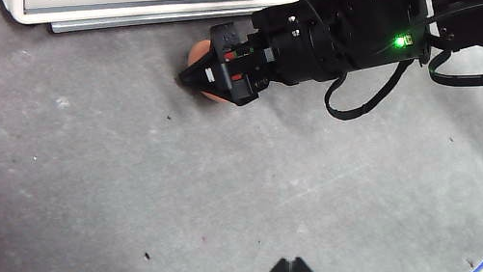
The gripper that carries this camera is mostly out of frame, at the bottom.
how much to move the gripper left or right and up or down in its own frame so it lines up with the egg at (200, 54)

Left 3.2 inches and up 1.1 inches

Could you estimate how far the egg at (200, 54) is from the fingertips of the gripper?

Roughly 11.9 inches

